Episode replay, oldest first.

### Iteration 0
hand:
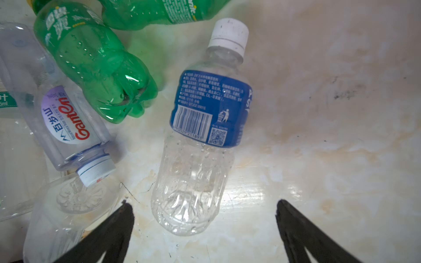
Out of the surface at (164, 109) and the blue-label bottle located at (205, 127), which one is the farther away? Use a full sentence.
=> Comparing the blue-label bottle located at (205, 127) and the surface at (164, 109), the more distant object is the surface at (164, 109).
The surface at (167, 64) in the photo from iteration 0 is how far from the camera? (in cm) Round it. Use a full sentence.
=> In camera coordinates, the surface at (167, 64) in the photo from iteration 0 has a depth of 17 cm.
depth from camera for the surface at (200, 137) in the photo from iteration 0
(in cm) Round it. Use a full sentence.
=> In camera coordinates, the surface at (200, 137) in the photo from iteration 0 has a depth of 10 cm.

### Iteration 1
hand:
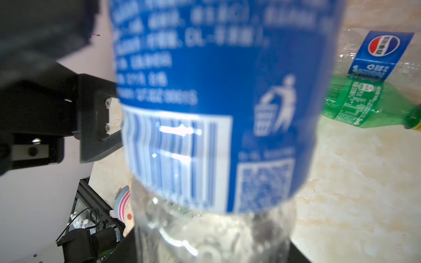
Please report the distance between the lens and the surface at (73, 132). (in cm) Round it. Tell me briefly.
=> The surface at (73, 132) is at a depth of 12 cm.
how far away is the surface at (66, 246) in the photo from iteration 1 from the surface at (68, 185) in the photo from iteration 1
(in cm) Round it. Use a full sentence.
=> The Euclidean distance from the surface at (68, 185) in the photo from iteration 1 to the surface at (66, 246) in the photo from iteration 1 measures 36 cm.
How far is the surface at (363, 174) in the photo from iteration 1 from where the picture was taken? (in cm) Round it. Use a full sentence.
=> The distance between the camera and the surface at (363, 174) in the photo from iteration 1 comes out to 22 cm.
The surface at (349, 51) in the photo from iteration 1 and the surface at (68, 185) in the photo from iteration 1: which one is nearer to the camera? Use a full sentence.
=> Out of the surface at (349, 51) in the photo from iteration 1 and the surface at (68, 185) in the photo from iteration 1, closest to the camera is the surface at (349, 51) in the photo from iteration 1.
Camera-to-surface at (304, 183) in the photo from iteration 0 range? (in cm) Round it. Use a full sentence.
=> The distance from the camera to the surface at (304, 183) in the photo from iteration 0 is 15 cm.
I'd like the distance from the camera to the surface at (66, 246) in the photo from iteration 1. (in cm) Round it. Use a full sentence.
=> The surface at (66, 246) in the photo from iteration 1 has a depth from the camera of 33 cm.
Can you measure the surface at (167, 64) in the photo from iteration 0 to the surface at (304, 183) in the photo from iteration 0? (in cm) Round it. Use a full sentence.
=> The segment joining the surface at (167, 64) in the photo from iteration 0 and the surface at (304, 183) in the photo from iteration 0 has a length of 19 cm.
